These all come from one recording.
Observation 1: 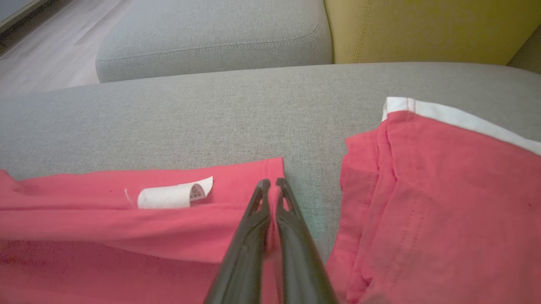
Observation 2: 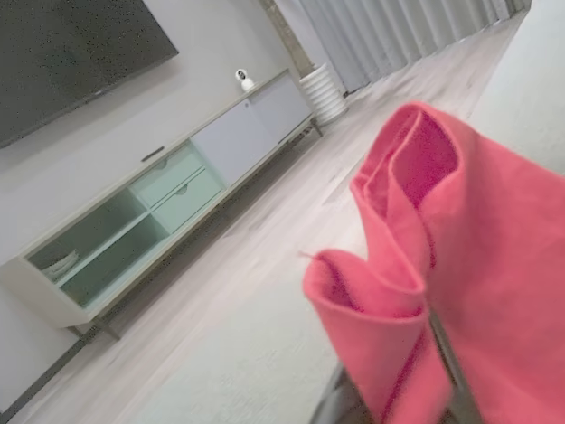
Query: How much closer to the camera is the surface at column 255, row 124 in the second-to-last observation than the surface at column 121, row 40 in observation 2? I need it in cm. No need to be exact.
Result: 256
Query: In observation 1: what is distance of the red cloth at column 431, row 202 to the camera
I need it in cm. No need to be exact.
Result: 11
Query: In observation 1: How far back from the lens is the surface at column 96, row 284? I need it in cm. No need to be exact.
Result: 14
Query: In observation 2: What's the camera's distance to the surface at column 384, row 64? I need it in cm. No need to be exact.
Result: 392
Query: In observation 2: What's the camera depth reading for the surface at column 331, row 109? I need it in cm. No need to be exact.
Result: 350
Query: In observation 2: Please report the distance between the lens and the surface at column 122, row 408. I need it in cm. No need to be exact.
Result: 150
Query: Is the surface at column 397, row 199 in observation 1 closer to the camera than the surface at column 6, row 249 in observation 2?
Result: Yes.
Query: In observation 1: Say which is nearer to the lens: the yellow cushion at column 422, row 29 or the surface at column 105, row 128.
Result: surface at column 105, row 128
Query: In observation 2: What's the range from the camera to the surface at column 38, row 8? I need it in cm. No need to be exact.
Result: 256
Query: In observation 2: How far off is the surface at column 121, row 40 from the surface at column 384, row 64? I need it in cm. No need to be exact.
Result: 207
